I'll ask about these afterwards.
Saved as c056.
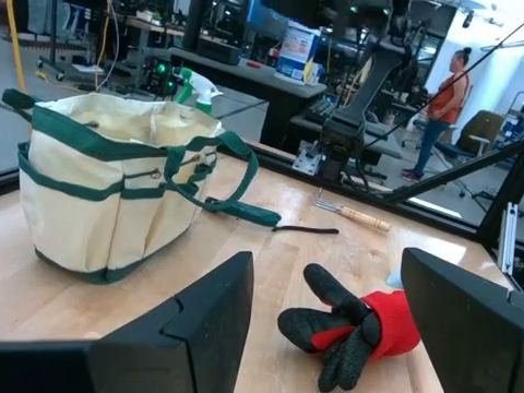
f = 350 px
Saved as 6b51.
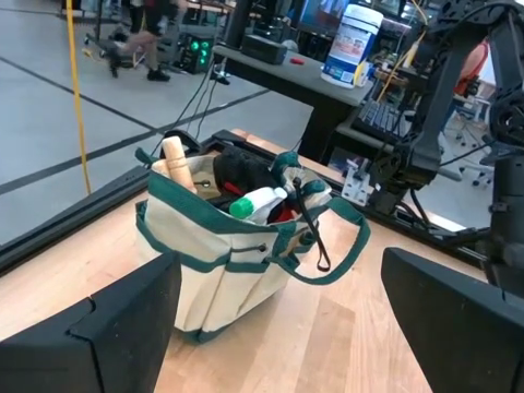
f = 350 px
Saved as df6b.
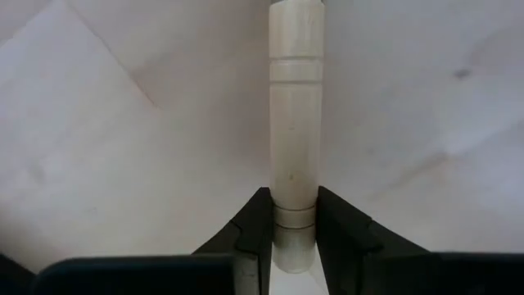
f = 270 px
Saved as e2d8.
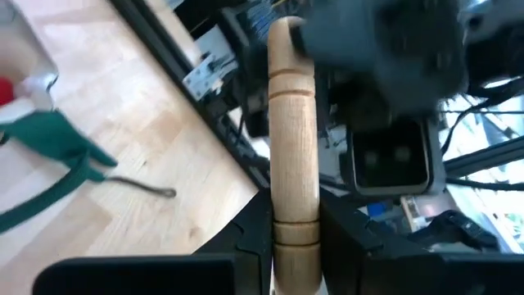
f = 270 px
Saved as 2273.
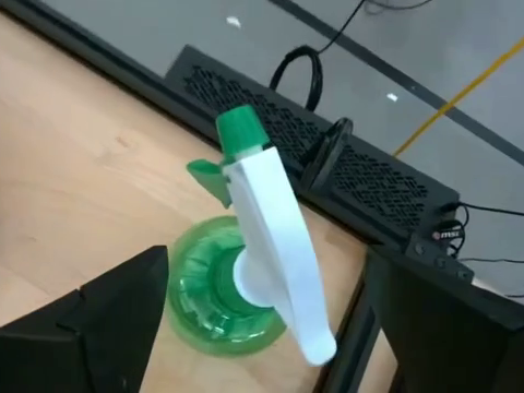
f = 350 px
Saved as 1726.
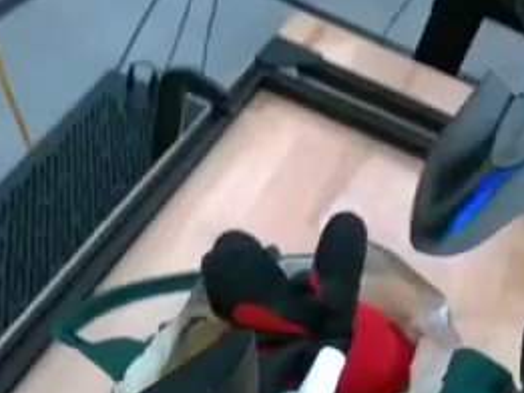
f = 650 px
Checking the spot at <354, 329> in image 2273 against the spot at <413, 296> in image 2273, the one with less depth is the spot at <413, 296> in image 2273.
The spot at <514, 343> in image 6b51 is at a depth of 2.4 inches.
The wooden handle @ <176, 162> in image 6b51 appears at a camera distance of 12.4 inches.
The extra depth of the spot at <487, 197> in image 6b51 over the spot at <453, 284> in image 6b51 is 145.9 inches.
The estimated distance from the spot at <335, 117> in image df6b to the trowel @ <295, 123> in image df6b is 1.4 inches.
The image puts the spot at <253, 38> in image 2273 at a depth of 56.2 inches.
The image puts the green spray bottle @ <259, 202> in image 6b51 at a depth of 11.5 inches.
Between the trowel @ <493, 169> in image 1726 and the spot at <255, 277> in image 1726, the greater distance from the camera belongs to the spot at <255, 277> in image 1726.
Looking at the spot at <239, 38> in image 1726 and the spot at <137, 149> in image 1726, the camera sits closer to the spot at <137, 149> in image 1726.
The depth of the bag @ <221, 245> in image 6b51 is 11.0 inches.
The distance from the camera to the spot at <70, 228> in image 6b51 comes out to 15.8 inches.
